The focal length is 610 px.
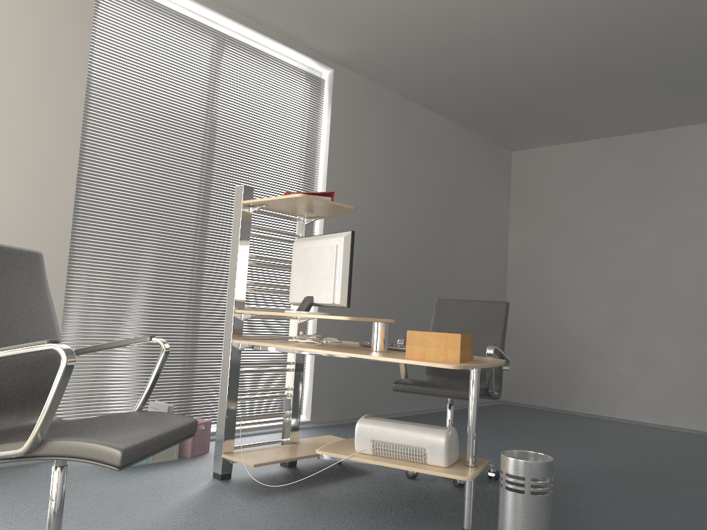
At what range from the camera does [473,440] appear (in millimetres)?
2632

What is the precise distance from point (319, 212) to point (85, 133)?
1483 mm

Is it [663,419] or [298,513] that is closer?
[298,513]

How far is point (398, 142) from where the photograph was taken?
572cm

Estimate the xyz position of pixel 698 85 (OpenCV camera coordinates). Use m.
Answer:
(2.88, -1.50, 5.12)

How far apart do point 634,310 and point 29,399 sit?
5825mm

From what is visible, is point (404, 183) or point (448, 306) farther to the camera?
point (404, 183)

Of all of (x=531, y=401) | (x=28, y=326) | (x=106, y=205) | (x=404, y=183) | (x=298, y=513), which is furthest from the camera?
(x=531, y=401)

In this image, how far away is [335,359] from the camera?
5.07 metres

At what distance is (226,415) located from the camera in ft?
10.5

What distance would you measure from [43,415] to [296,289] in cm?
185

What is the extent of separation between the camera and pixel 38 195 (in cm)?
334

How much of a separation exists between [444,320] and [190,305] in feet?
5.55

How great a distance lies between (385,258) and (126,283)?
246 centimetres

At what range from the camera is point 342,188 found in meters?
5.15

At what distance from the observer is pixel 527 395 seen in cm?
692

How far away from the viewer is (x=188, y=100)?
413cm

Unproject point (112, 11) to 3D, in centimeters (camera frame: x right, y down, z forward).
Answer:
(-147, -155, 374)

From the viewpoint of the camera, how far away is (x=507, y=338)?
7166 millimetres

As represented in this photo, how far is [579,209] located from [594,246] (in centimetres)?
45

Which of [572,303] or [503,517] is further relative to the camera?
[572,303]

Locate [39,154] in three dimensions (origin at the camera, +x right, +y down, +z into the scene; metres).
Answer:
(-1.72, -0.61, 3.35)

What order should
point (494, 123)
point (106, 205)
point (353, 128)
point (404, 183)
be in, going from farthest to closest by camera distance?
point (494, 123) > point (404, 183) > point (353, 128) > point (106, 205)
